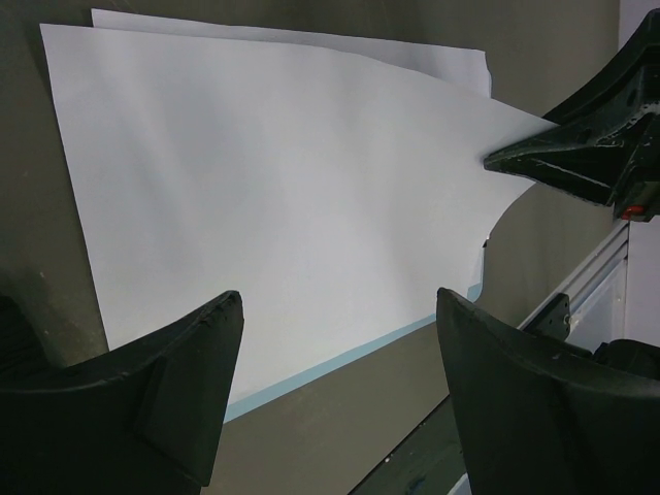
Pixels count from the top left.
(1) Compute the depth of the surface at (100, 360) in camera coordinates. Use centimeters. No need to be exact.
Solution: 8 cm
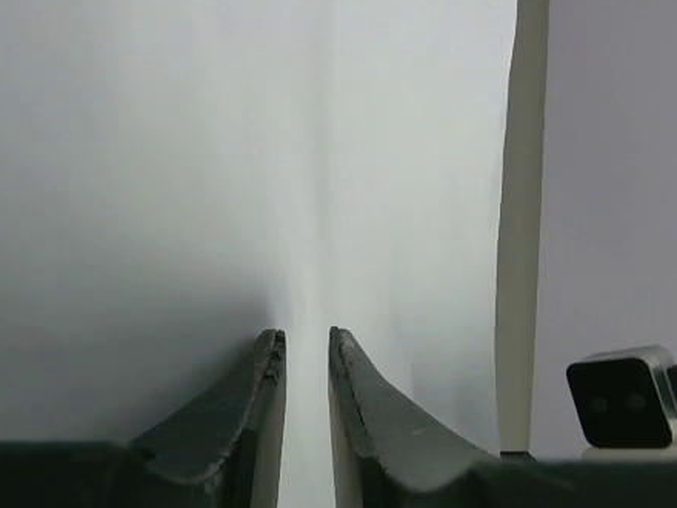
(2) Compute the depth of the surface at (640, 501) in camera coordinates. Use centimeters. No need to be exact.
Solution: 3 cm
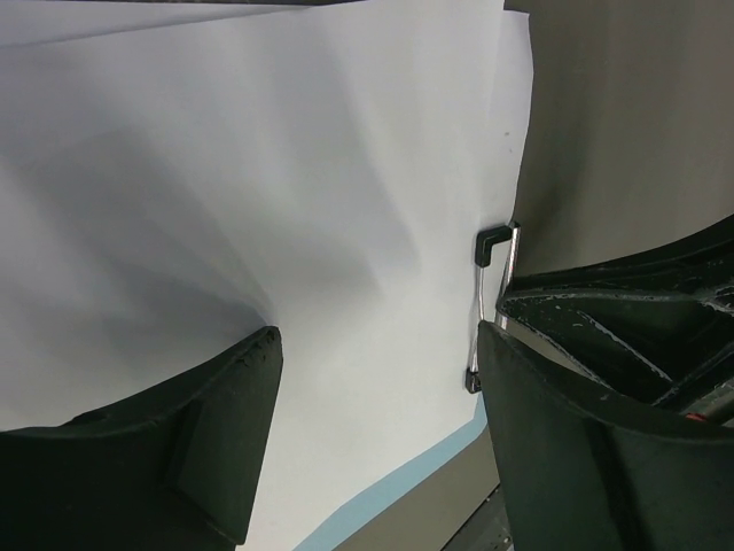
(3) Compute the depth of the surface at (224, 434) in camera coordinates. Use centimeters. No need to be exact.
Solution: 10 cm
